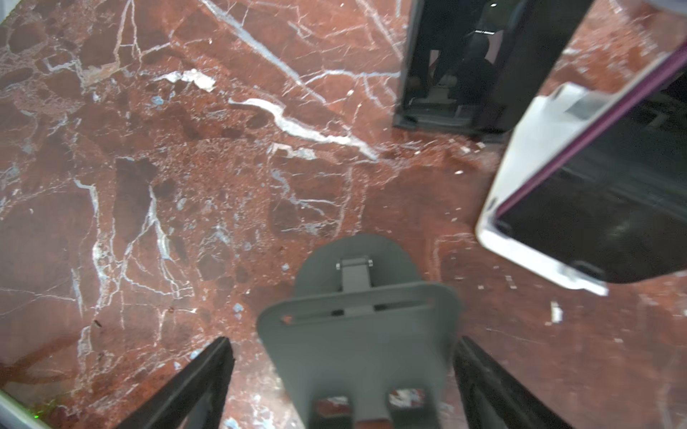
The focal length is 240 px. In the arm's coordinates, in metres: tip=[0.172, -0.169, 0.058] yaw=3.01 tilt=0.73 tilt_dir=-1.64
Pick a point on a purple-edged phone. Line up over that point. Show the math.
Purple-edged phone: at (602, 207)
Going straight down, the gripper lands at: (345, 327)
Offset right in the picture ≈ 0.112 m
Offset up in the picture ≈ 0.053 m
Picture right, in the arm's axes = (cos(yaw), sin(yaw)) = (cos(3.01), sin(3.01)) = (-0.991, 0.131)
Picture up, in the arm's axes = (-sin(yaw), cos(yaw)) = (-0.131, -0.991)
Move = offset right × picture right + offset up × picture up = 0.112 × (-0.991, 0.131) + 0.053 × (-0.131, -0.991) = (-0.118, -0.038) m
Target = tip + move = (0.172, -0.169) + (-0.118, -0.038) = (0.054, -0.207) m
Distance to move = √((-0.118)² + (-0.038)²) = 0.124 m
Lined up already (within 0.02 m)? 0.124 ≥ 0.02, so no
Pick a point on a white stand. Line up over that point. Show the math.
White stand: at (528, 156)
Going straight down, the gripper lands at: (345, 327)
Offset right in the picture ≈ 0.122 m
Offset up in the picture ≈ 0.099 m
Picture right, in the arm's axes = (cos(yaw), sin(yaw)) = (cos(3.01), sin(3.01)) = (-0.991, 0.131)
Picture up, in the arm's axes = (-sin(yaw), cos(yaw)) = (-0.131, -0.991)
Move = offset right × picture right + offset up × picture up = 0.122 × (-0.991, 0.131) + 0.099 × (-0.131, -0.991) = (-0.134, -0.082) m
Target = tip + move = (0.172, -0.169) + (-0.134, -0.082) = (0.038, -0.251) m
Distance to move = √((-0.134)² + (-0.082)²) = 0.157 m
Lined up already (within 0.02 m)? 0.157 ≥ 0.02, so no
